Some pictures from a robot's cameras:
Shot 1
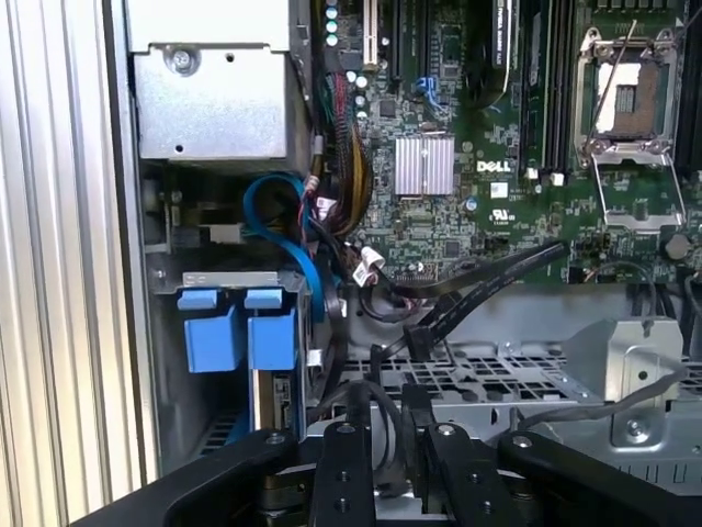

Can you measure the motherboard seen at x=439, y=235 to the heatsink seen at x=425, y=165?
55 mm

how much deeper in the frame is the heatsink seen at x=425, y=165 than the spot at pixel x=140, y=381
128 mm

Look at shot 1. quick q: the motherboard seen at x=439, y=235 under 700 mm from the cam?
yes

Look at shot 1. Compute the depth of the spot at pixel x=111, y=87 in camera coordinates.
173 mm

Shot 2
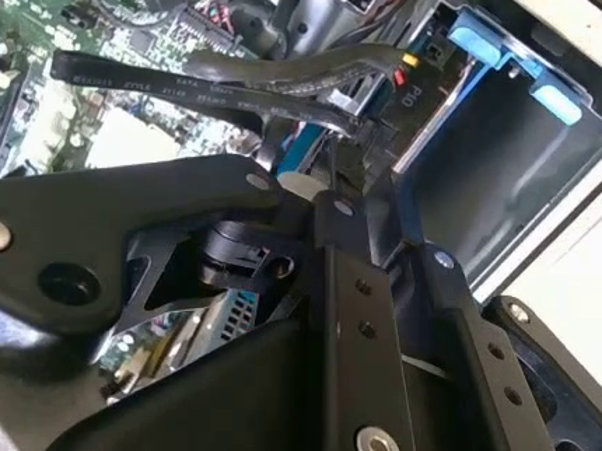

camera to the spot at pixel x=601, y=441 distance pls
90 mm

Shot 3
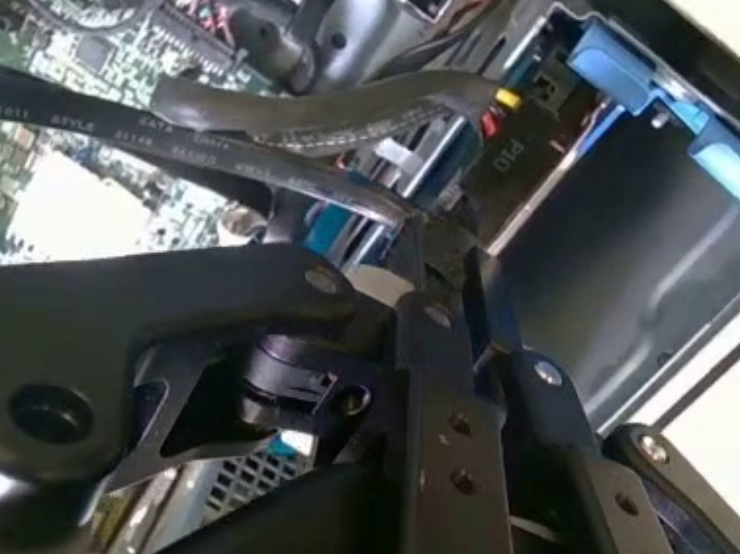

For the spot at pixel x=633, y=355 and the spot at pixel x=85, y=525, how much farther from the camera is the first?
118 mm

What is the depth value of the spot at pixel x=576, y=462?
93 mm

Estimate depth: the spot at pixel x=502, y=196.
159 mm

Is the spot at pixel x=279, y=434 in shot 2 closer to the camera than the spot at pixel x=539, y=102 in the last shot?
yes

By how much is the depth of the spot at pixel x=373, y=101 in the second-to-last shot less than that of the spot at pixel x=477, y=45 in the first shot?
92 mm

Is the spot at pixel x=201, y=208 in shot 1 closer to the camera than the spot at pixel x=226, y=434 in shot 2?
no

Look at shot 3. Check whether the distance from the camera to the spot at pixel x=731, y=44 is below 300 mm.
yes

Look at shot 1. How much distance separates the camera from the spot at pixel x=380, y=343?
356 mm

